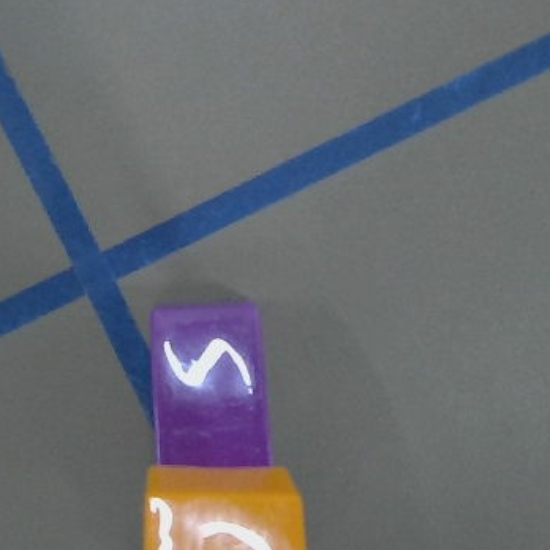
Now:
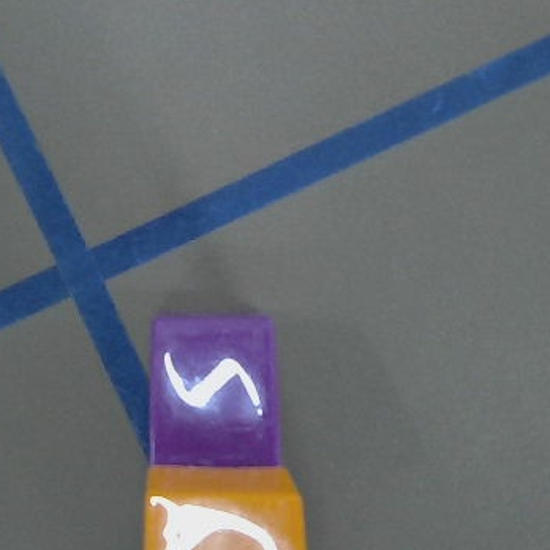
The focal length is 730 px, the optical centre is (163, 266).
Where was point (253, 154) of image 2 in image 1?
[248, 163]
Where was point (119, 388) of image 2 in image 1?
[131, 376]
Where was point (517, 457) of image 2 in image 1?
[491, 432]
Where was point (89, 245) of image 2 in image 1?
[102, 248]
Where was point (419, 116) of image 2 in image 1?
[399, 125]
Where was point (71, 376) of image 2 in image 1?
[88, 366]
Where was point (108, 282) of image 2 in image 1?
[119, 280]
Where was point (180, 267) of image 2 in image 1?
[184, 267]
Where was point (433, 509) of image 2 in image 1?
[416, 480]
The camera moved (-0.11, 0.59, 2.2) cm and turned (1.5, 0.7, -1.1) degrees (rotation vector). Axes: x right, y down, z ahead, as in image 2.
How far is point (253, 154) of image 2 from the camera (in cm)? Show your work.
Same point in image 1: (248, 163)
Lens distortion: small
With the camera's turn undone = (248, 163) rotated by (-1.5, -0.7, 1.1) degrees = (240, 184)
Shift in y = 184 - 154 = 30 px
Pixels from centre = 184 - 266 = -82 px
Depth = (focal length × move down - pixels from centre × move ahead) / shift = (730 × 0.59 - (-82) × 2.2) / 30 = (430.7 - (-180.4)) / 30 = 611.1 / 30 = 20.4 cm
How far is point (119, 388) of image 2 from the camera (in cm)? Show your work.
Same point in image 1: (131, 376)
Lens distortion: small
With the camera's turn undone = (131, 376) rotated by (-1.5, -0.7, 1.1) degrees = (120, 395)
Shift in y = 395 - 388 = 7 px, too small to triangulate
Estimated depth ≈ 20.4 cm
